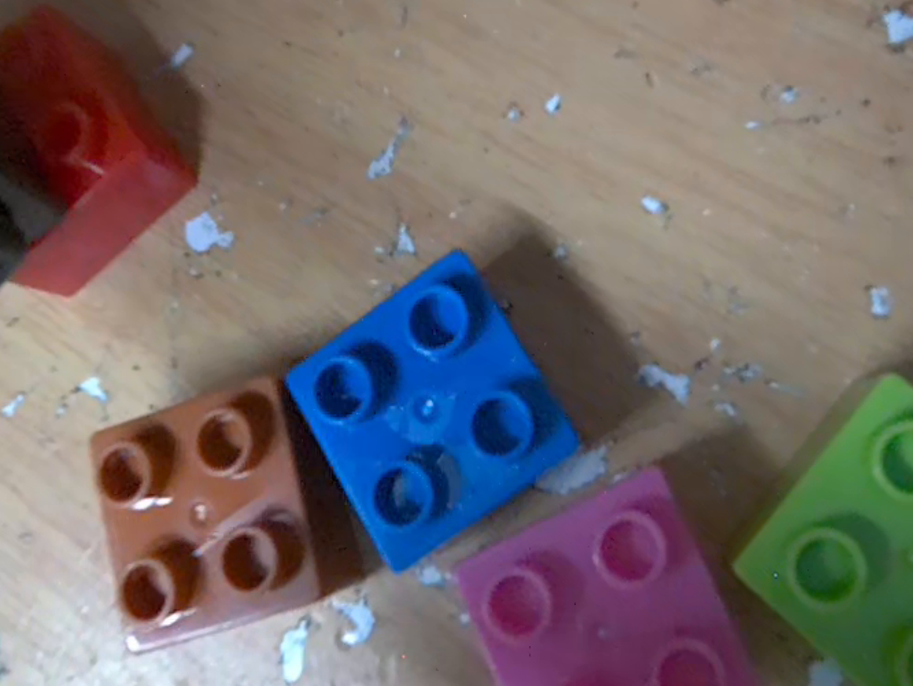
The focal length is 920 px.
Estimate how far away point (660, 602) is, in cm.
12.0
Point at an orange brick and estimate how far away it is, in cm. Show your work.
Position in the image: (224, 549)
Endpoints: (108, 545), (305, 485)
Size in the image = sqrt((305 - 108)**2 + (545 - 485)**2) = 206 px
Physical size ~ 3.1 cm
Distance from the camera = focal length * physical size / size in the image = 920 * 3.1 / 206 = 13.8 cm
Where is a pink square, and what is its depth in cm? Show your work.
Position in the image: (599, 612)
Endpoints: (497, 681), (716, 588)
Size in the image = sqrt((716 - 497)**2 + (681 - 588)**2) = 238 px
Physical size ~ 3.1 cm
Distance from the camera = focal length * physical size / size in the image = 920 * 3.1 / 238 = 12.0 cm
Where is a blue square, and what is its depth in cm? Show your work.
Position in the image: (425, 399)
Endpoints: (367, 314), (491, 511)
Size in the image = sqrt((491 - 367)**2 + (511 - 314)**2) = 233 px
Physical size ~ 3.1 cm
Distance from the camera = focal length * physical size / size in the image = 920 * 3.1 / 233 = 12.2 cm
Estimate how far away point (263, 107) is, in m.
0.161
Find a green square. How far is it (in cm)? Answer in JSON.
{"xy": [909, 554], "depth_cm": 11.3}
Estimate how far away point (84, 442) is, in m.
0.161
